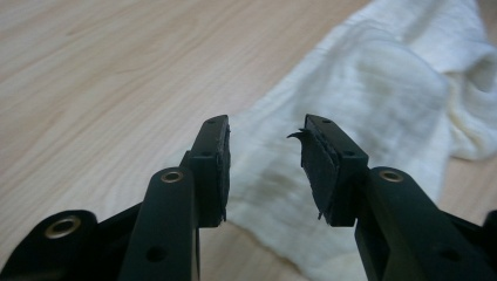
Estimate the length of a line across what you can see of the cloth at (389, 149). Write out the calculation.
Real span ≈ 12.4 cm
Opposite edges: (302, 60), (438, 199)
Span in the image = sqrt((438 - 302)^2 + (199 - 60)^2) = 194 px
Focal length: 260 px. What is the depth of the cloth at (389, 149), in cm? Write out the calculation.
Distance from the camera = focal length * real span / span in the image = 260 * 12.4 / 194 = 16.6 cm
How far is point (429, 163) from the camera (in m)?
0.153
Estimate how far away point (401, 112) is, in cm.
16.9
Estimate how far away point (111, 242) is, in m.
0.063
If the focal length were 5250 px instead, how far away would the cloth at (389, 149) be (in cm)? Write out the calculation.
Distance from the camera = focal length * real span / span in the image = 5250 * 12.4 / 194 = 335.6 cm
